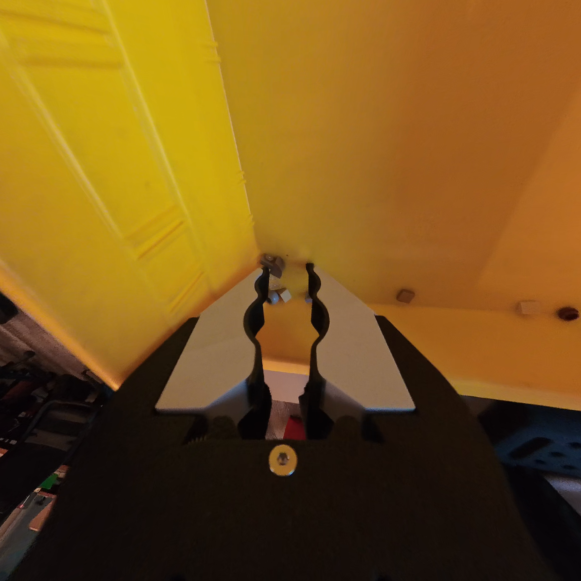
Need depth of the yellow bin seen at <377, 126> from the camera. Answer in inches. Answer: About 4.0 inches
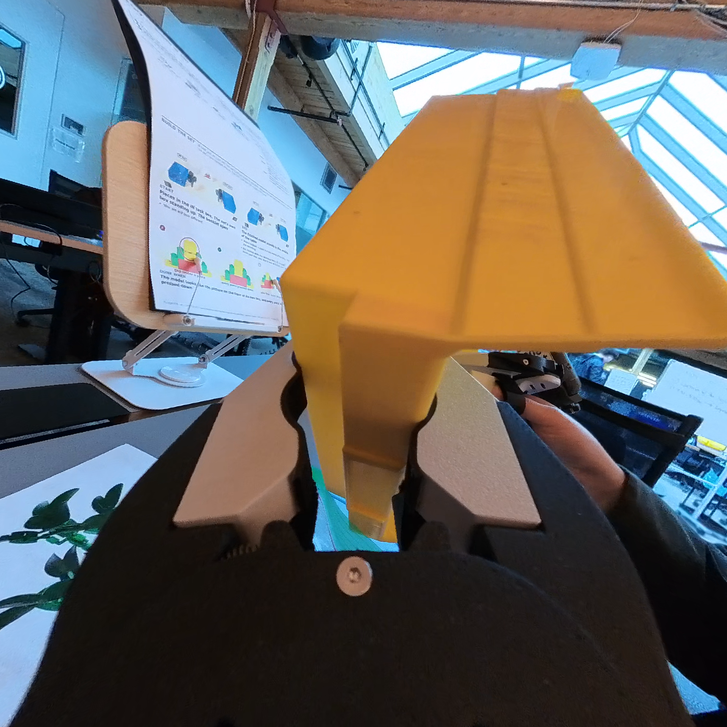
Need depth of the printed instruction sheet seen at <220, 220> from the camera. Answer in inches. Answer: About 17.8 inches
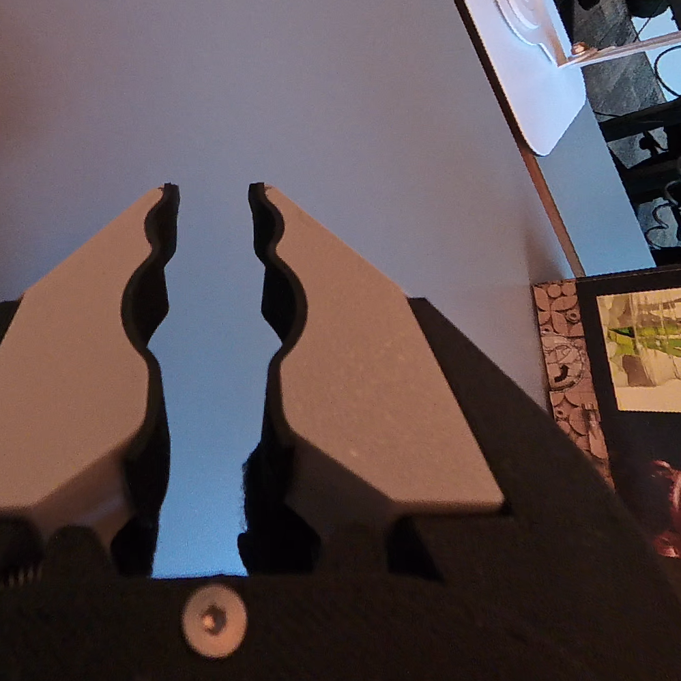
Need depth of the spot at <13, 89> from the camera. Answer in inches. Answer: About 5.3 inches
